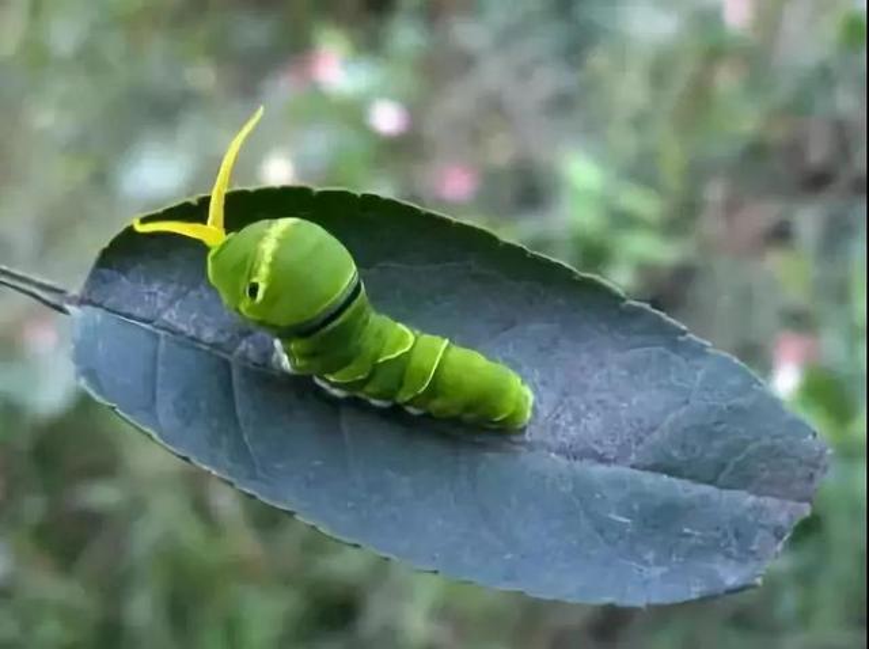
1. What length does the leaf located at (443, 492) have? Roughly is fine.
Around 3in.
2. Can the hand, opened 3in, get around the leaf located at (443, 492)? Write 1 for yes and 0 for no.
1
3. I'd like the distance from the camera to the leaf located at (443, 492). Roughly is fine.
Around 7in.
